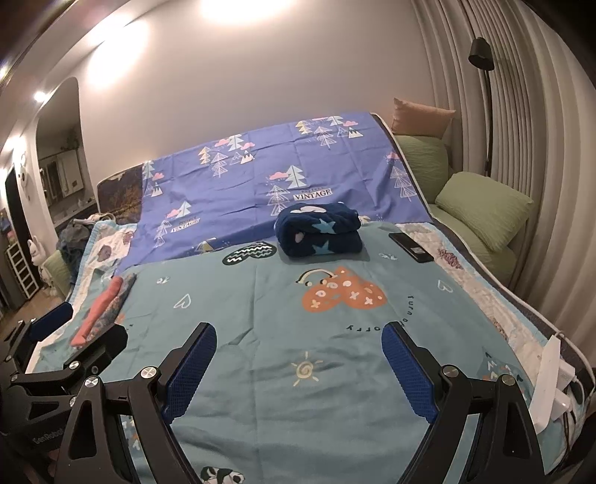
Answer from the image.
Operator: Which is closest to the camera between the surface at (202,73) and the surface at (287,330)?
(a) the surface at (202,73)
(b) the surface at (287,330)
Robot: (b) the surface at (287,330)
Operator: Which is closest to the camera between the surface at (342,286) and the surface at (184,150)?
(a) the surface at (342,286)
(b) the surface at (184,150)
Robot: (a) the surface at (342,286)
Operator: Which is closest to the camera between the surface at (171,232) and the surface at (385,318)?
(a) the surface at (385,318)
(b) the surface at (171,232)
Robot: (a) the surface at (385,318)
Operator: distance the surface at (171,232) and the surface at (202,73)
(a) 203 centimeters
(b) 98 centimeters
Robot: (b) 98 centimeters
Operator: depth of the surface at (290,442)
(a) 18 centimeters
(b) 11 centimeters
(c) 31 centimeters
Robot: (a) 18 centimeters
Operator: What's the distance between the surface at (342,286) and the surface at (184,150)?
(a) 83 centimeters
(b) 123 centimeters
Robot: (b) 123 centimeters
